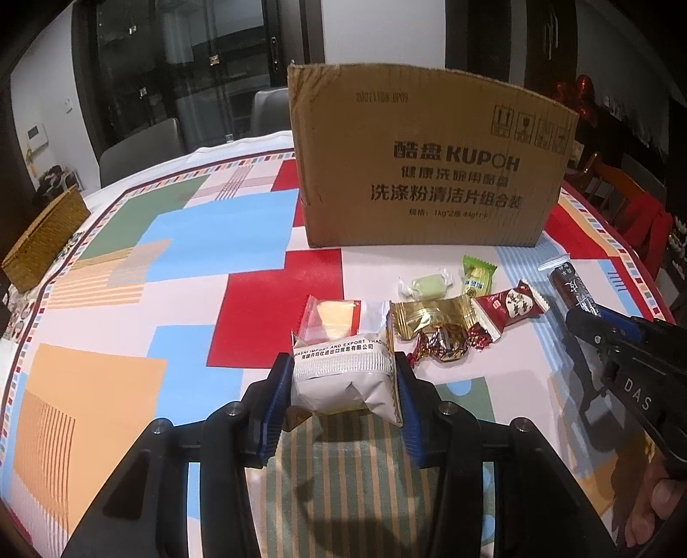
1. As seen in the photo, which lies farther from the camera: the green packet @ (477, 275) or the red packet @ (509, 311)?
green packet
2. What's the depth of the gold wrapper @ (430, 318) in this frame? Report lengths in m. No need to be exact. Number only.
0.16
3. How far is the gold wrapper @ (430, 318) to the red packet @ (509, 311)? Report lengths in m. No need to be exact. Number only.
0.06
